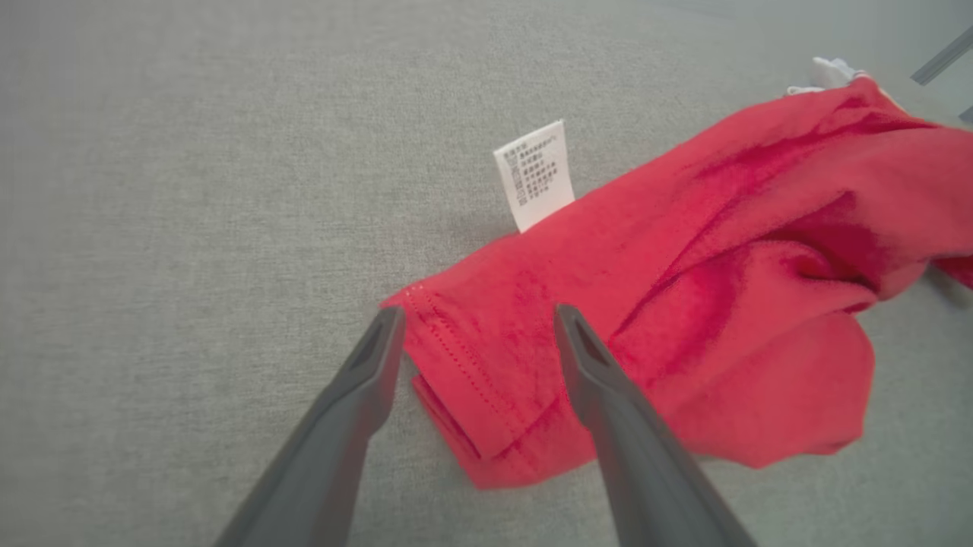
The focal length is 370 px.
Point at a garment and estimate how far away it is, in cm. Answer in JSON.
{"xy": [683, 259], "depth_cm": 15.0}
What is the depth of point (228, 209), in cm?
14.8
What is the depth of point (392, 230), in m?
0.159
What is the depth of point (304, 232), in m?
0.150
